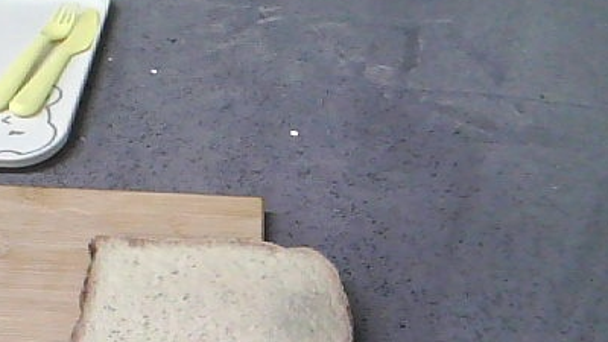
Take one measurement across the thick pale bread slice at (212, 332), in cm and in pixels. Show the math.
Physical size ≈ 13.7 cm
Edge pixels: (73, 332), (351, 332)
Apparent size = 351 - 73 = 278 px
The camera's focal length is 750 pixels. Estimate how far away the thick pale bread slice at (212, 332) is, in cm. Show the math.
Depth = focal length × physical size / apparent size = 750 × 13.7 / 278 = 37.0 cm
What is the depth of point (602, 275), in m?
0.434
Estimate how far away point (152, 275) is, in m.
0.397
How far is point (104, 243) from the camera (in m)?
0.414
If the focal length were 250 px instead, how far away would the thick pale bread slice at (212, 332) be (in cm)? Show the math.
Depth = focal length × physical size / apparent size = 250 × 13.7 / 278 = 12.3 cm
